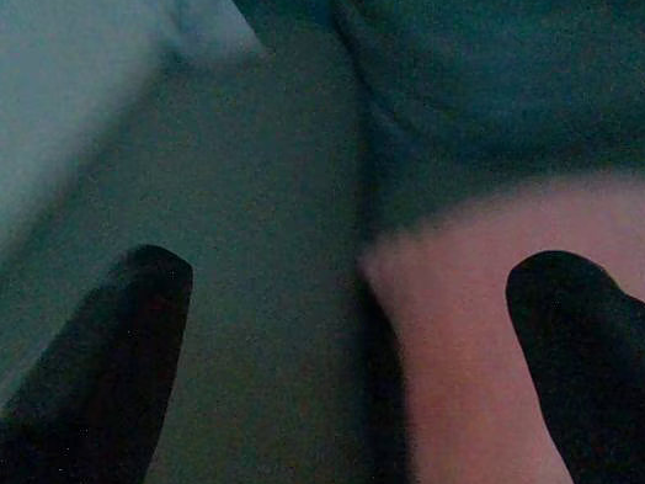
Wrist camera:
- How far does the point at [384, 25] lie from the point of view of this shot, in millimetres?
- 452 millimetres.
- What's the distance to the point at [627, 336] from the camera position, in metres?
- The depth is 0.069 metres.
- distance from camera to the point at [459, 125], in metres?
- It's about 0.454 metres away.
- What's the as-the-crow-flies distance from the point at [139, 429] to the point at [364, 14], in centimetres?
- Looks like 45.9 centimetres.
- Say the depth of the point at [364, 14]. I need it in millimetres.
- The camera is 459 millimetres from the point at [364, 14].
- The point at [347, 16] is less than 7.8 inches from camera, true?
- no
